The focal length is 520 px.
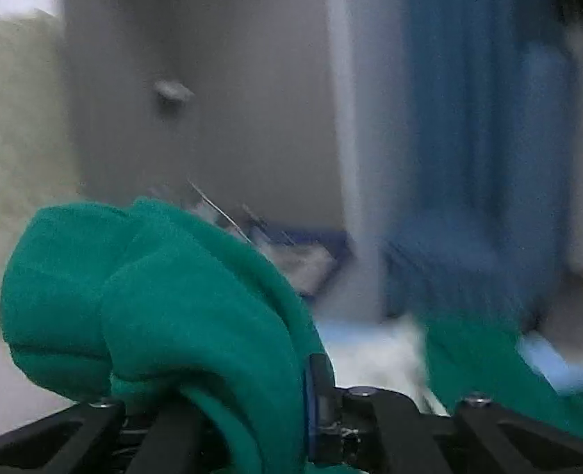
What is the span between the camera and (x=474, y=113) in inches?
77.88

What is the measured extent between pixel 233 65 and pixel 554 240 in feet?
3.44

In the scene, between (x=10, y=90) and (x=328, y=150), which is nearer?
(x=10, y=90)

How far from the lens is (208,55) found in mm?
1358

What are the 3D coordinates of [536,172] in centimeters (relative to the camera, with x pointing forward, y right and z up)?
(123.7, 63.2, 16.8)

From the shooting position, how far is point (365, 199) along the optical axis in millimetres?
1400

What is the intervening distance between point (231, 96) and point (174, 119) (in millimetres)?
179

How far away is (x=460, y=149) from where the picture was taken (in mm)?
2068

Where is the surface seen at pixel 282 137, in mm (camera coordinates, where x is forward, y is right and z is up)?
(1344, -23, 258)

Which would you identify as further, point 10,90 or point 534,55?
point 534,55

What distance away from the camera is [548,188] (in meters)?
1.30

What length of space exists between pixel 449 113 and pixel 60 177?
1.56 metres

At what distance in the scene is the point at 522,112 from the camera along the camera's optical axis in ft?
3.80

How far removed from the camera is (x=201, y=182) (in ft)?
4.89

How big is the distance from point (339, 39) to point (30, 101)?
0.72m

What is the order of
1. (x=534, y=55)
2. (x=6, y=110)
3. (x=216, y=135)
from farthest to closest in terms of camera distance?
(x=216, y=135) → (x=534, y=55) → (x=6, y=110)

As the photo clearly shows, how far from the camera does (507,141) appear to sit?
1909 millimetres

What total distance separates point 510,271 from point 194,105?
97.2cm

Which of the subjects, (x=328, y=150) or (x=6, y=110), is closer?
(x=6, y=110)

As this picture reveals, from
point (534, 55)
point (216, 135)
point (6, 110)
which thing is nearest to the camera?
point (6, 110)

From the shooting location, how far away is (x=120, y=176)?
1.24 meters

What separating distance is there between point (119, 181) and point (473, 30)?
1.46m

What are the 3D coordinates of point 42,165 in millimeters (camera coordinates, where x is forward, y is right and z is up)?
(957, -500, 144)
